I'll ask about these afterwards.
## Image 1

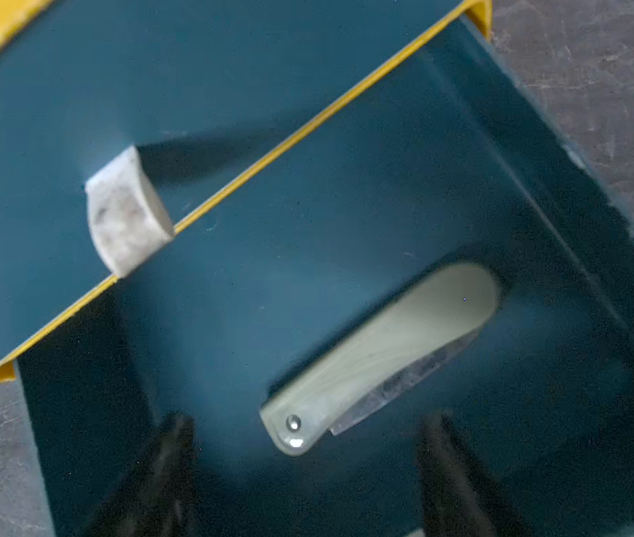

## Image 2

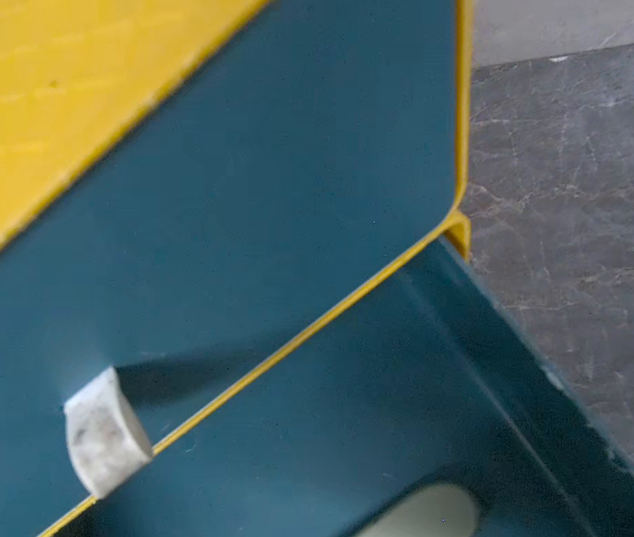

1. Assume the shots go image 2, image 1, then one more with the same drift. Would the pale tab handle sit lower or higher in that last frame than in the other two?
higher
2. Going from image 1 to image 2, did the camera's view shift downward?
no
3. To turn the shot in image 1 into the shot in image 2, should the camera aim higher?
yes
